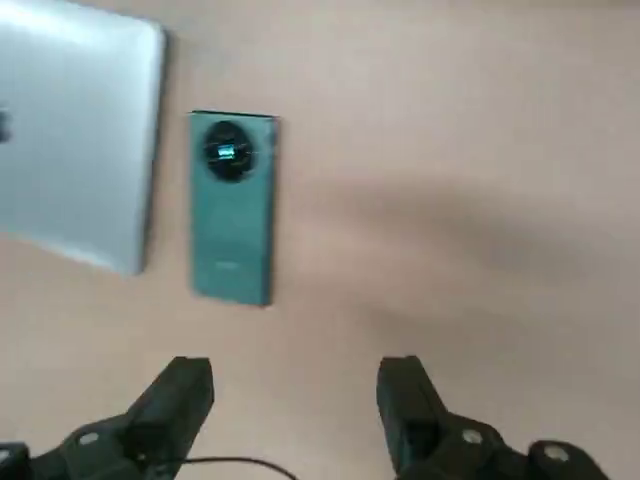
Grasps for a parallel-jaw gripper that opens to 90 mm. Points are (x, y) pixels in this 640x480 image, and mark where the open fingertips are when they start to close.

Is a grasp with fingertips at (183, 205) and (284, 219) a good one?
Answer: Yes

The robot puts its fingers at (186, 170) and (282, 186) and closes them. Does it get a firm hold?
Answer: Yes

